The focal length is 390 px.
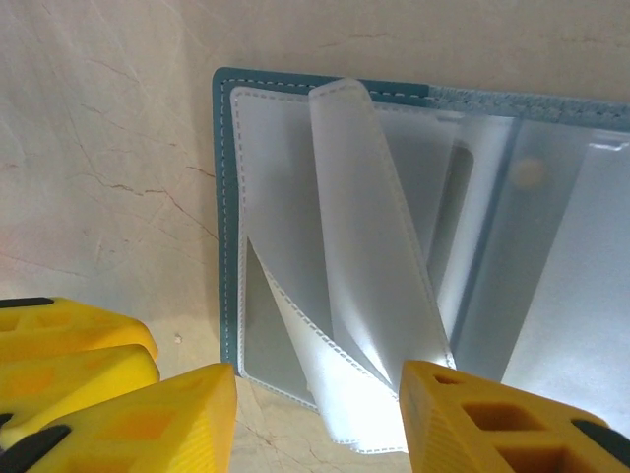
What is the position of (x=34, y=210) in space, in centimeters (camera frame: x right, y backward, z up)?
(-12.7, -17.6, 1.3)

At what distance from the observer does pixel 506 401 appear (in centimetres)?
7.0

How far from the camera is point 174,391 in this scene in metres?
0.076

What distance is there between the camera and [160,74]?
120mm

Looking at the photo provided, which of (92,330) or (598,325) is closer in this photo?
(598,325)

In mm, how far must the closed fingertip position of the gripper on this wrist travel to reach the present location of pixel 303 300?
22

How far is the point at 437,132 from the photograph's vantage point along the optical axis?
0.082 m

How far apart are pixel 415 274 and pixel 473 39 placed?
5.1cm

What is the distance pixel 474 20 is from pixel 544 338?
7.0 centimetres

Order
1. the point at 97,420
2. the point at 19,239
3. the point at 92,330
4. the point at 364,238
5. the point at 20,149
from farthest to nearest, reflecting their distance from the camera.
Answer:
the point at 19,239
the point at 20,149
the point at 92,330
the point at 364,238
the point at 97,420

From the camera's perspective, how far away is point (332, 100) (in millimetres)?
83

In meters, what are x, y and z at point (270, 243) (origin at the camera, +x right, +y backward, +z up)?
(-0.011, -0.106, -0.002)

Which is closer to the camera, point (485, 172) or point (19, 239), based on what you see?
point (485, 172)

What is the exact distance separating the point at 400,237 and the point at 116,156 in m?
0.109

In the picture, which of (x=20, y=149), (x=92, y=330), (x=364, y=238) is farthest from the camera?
(x=20, y=149)

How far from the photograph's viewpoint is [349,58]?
0.304 ft

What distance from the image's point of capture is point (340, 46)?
9.3 cm

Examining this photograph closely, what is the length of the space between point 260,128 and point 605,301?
85 mm

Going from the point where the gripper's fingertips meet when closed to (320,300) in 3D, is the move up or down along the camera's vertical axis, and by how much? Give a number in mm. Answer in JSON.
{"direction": "up", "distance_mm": 18}

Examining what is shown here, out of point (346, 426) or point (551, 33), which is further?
point (346, 426)

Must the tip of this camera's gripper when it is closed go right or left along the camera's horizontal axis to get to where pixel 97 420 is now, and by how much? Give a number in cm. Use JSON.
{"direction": "left", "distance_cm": 3.8}

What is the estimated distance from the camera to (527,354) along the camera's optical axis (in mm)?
88

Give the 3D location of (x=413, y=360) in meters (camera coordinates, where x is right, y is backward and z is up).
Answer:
(0.024, -0.090, -0.029)

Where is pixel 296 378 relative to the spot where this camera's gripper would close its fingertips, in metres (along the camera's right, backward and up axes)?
(-0.006, -0.028, -0.009)

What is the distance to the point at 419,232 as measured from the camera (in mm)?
90

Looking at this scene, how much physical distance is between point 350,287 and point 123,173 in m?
0.099

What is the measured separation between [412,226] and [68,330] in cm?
10.3
